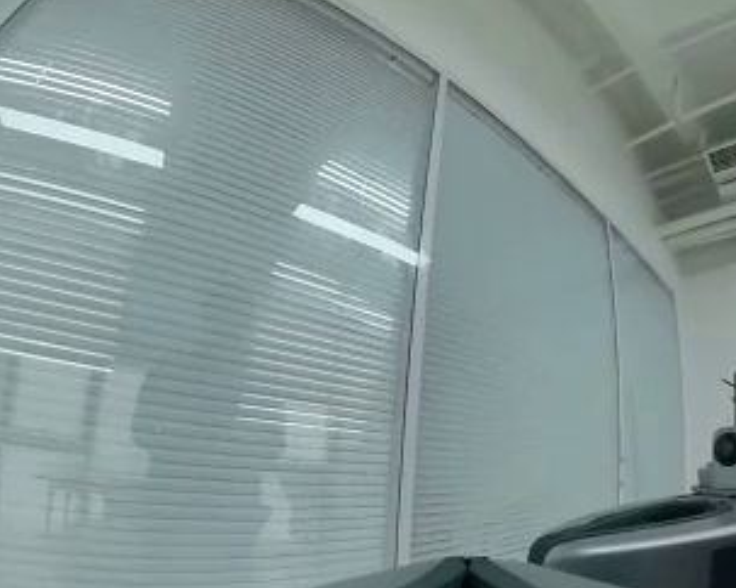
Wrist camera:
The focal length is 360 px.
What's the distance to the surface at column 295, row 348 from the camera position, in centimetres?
72 centimetres
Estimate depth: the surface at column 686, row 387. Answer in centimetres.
185 centimetres
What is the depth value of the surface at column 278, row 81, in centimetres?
90 centimetres
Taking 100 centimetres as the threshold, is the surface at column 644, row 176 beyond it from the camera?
yes
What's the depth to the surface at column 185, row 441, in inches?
23 inches
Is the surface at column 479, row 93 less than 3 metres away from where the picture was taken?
yes
